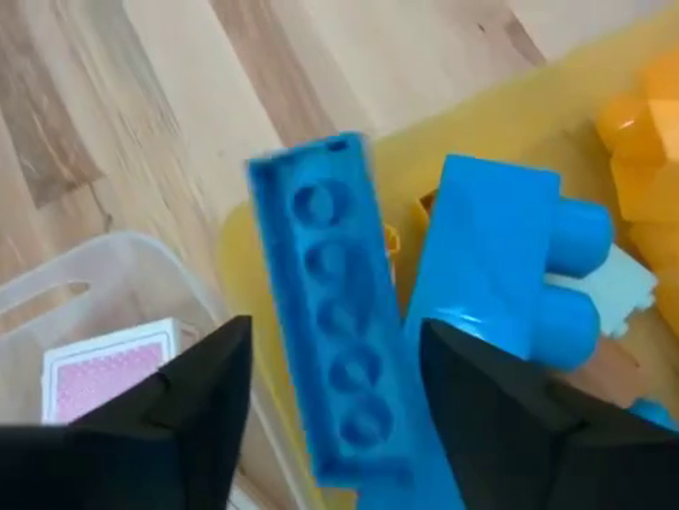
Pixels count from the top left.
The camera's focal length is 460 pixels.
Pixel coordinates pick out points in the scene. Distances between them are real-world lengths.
how far is it point (415,162) to point (147,61)
Answer:
0.155 metres
For the log: distance between point (641,81) and point (180,98)?
Answer:
0.206 metres
So which is further, point (9,335) or point (641,81)?
Answer:
Point (9,335)
Check whether the distance from the camera to point (180,98) exceeds 0.48 metres.
Answer:
Nope
How far back from the lens is point (130,288)?
Answer:
0.217 metres
How far away from the viewer does point (147,61) sit?
Answer:
0.243 metres
Which is the closer of the two, point (549,241) or point (415,162)?
Answer:
Point (549,241)
